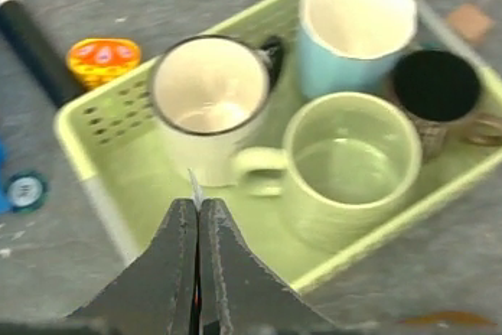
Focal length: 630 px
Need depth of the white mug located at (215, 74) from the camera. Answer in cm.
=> Somewhere near 47.7 cm.
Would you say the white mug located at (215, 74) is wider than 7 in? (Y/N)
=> N.
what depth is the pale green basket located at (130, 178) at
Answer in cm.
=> Its depth is about 53.0 cm.
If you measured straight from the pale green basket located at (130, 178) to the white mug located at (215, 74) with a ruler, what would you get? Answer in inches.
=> Roughly 4.8 in.
